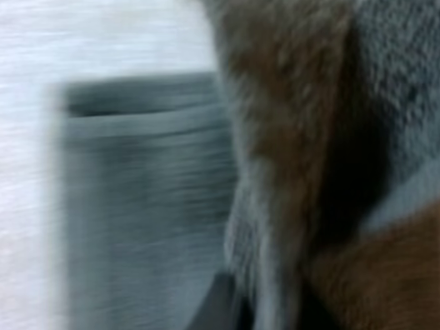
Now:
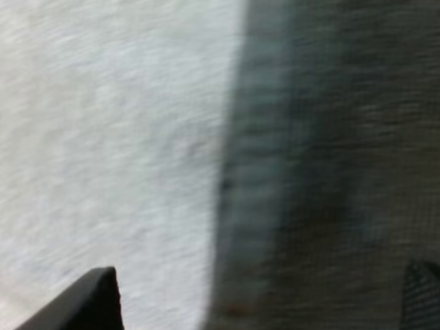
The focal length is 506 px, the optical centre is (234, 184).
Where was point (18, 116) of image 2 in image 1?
out of view
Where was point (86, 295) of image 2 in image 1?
on the gripper
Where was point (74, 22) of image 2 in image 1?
out of view
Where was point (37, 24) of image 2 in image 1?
out of view
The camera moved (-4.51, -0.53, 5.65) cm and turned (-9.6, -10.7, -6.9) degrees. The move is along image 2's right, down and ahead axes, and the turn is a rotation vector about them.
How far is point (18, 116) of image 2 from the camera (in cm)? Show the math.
Match in image 1: out of view, so can't triangulate
Estimated depth ~ 20.2 cm
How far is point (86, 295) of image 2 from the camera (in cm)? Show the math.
Match in image 1: it moves with the camera, so can't triangulate
Estimated depth ~ 9.2 cm
